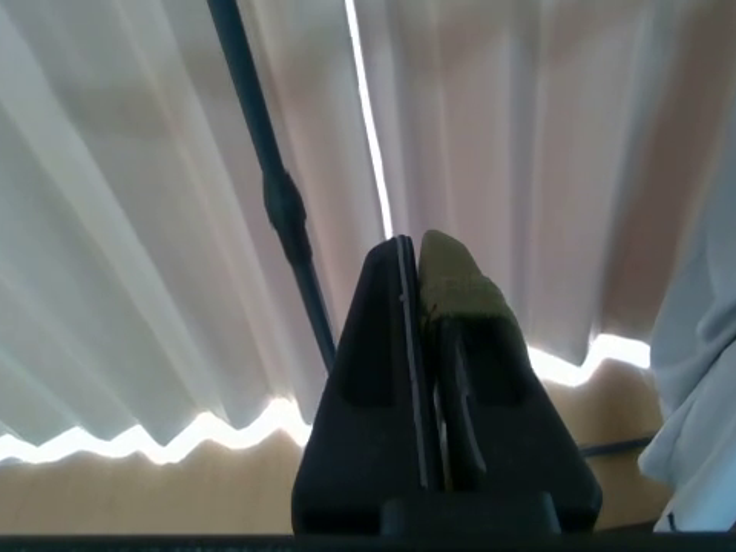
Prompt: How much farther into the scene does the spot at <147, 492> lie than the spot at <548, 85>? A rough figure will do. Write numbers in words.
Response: Three hundred eighty-six millimetres

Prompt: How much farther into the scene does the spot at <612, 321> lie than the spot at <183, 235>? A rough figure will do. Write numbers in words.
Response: Two hundred fifty-nine millimetres

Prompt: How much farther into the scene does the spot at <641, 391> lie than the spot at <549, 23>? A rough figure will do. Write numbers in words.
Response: Four hundred twenty-five millimetres

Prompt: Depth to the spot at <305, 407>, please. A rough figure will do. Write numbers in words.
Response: One thousand one hundred twenty-one millimetres

